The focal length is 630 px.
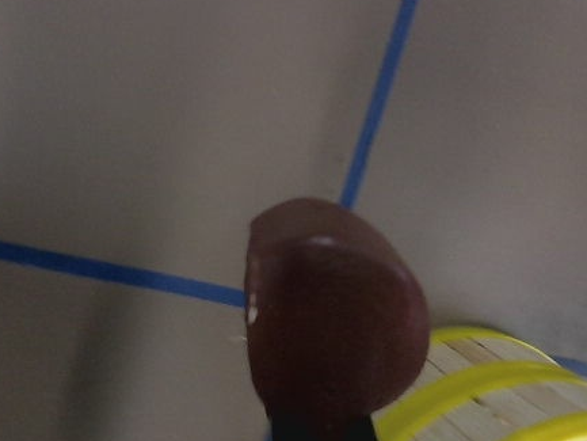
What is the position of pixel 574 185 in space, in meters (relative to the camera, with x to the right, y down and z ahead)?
(0.186, -0.024, 0.423)

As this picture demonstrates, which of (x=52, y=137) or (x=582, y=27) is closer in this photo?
(x=52, y=137)

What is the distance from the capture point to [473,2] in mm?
373

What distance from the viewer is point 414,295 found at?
153 mm

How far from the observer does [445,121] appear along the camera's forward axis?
38.3 cm

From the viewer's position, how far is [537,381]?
0.994 ft

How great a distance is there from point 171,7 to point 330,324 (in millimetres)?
233

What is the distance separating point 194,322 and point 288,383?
0.226 metres

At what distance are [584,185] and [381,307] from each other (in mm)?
332

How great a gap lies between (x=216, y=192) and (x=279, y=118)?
54 millimetres

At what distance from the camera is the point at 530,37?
1.280 ft

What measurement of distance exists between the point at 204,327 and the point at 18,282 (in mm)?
103

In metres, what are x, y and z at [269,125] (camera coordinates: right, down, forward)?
(-0.014, -0.053, 0.348)

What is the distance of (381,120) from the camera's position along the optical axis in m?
0.369

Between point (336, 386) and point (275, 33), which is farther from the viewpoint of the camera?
point (275, 33)

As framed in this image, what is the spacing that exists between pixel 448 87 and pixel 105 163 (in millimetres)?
206

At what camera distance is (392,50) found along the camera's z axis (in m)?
0.363

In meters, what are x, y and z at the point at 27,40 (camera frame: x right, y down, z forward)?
(-0.131, -0.089, 0.300)

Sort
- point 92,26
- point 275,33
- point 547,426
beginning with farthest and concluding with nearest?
point 275,33
point 92,26
point 547,426

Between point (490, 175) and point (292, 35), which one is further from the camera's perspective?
point (490, 175)

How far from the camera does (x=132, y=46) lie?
1.039 feet

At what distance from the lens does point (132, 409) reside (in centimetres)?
35.6

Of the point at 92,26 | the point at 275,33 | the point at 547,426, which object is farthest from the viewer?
the point at 275,33
